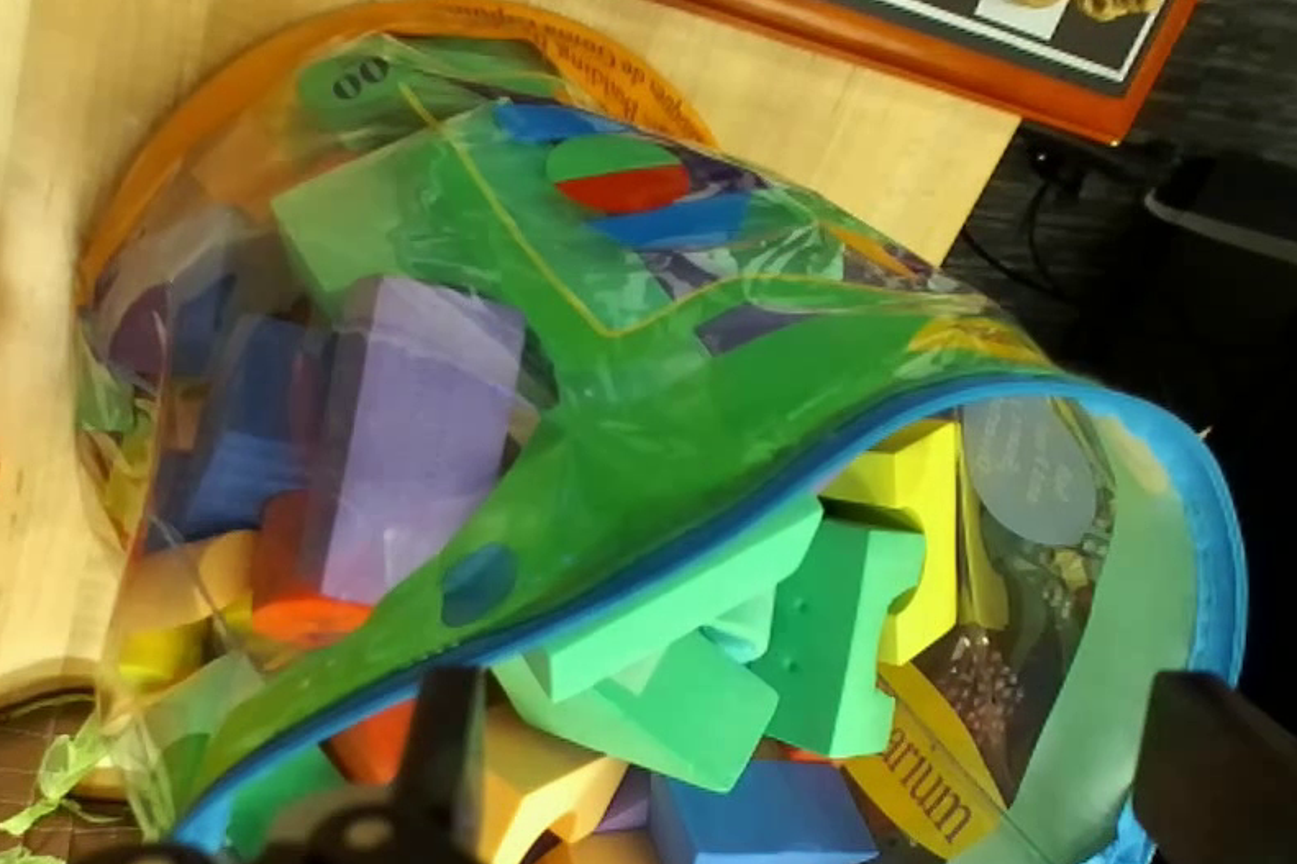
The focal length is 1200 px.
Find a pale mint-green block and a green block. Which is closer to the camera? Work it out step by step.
Pale mint-green block: at (764, 558), depth ~ 29.8 cm
Green block: at (860, 569), depth ~ 39.3 cm
Comparison: 29.8 < 39.3
Answer: pale mint-green block
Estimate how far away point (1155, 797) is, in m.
0.16
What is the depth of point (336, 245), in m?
0.30
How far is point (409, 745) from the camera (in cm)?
13.2
